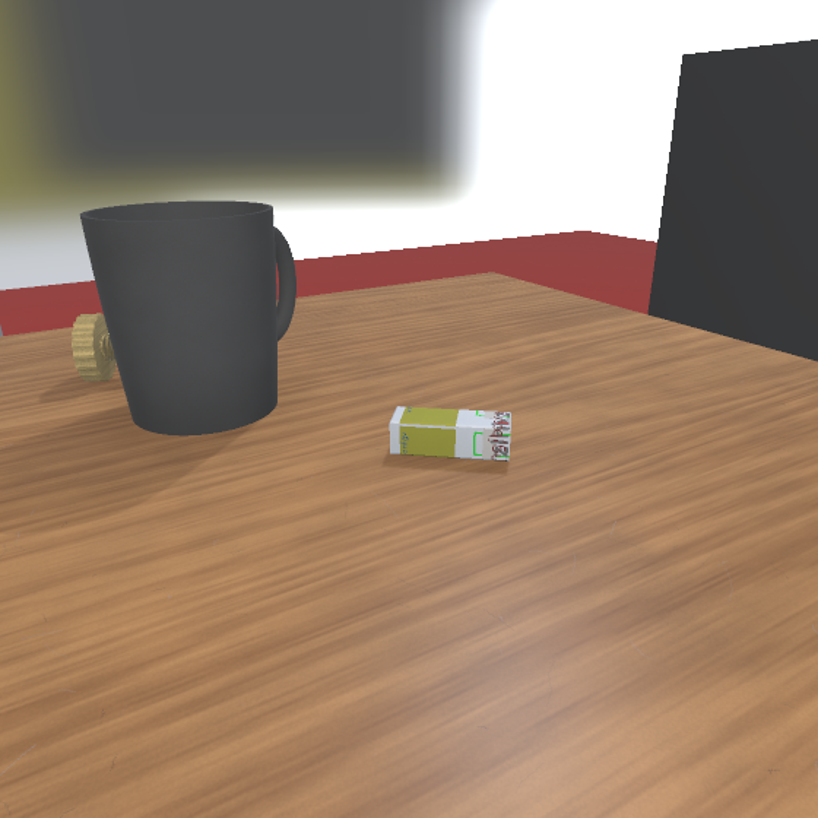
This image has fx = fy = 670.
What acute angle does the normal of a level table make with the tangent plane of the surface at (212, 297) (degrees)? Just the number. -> 3
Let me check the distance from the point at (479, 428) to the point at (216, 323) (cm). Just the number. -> 12.5
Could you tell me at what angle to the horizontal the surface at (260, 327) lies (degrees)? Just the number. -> 86
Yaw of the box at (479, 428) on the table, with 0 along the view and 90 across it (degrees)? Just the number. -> 81
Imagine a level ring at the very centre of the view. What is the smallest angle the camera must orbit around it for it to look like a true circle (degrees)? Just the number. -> 67
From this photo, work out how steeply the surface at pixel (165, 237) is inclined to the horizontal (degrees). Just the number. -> 88
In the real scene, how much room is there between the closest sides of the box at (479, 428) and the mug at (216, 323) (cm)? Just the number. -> 7.0
